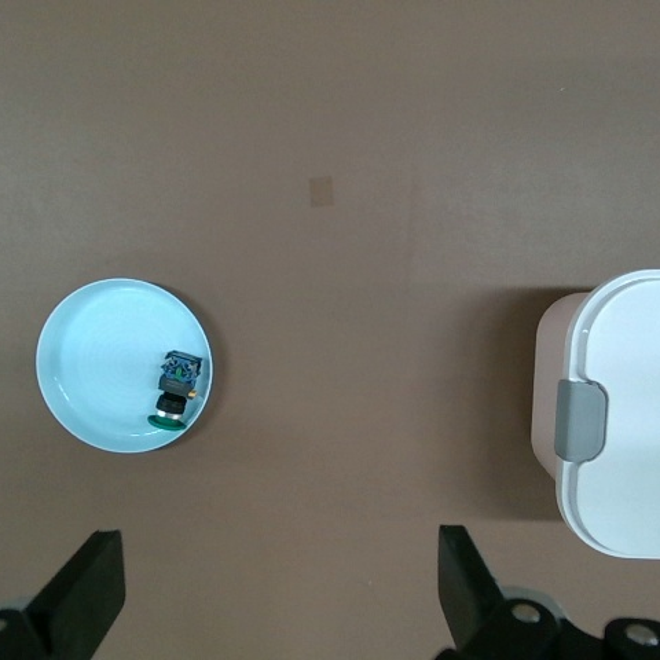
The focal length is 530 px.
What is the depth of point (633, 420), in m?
0.42
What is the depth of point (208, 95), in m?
0.54
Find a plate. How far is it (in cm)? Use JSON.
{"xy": [107, 337], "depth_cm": 56.7}
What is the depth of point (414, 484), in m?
0.58
